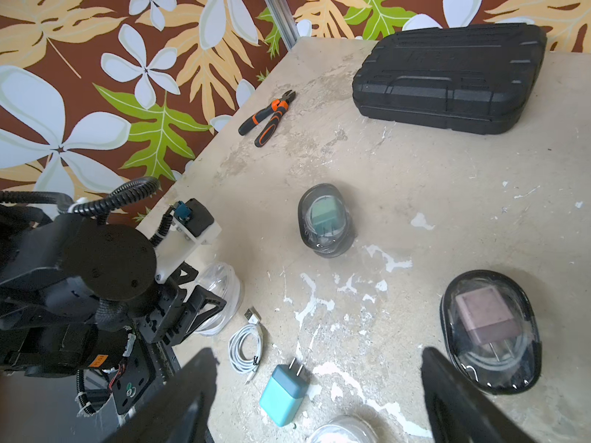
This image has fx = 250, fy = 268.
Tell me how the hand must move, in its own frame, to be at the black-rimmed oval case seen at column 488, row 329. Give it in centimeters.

Right by 16.3 centimetres / down by 10.5 centimetres / forward by 10.8 centimetres

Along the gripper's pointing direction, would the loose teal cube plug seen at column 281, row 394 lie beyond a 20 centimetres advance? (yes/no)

No

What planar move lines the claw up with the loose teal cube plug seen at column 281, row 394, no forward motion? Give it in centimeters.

Left by 4.2 centimetres / down by 20.8 centimetres

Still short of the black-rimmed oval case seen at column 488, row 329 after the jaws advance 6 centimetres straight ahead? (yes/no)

Yes

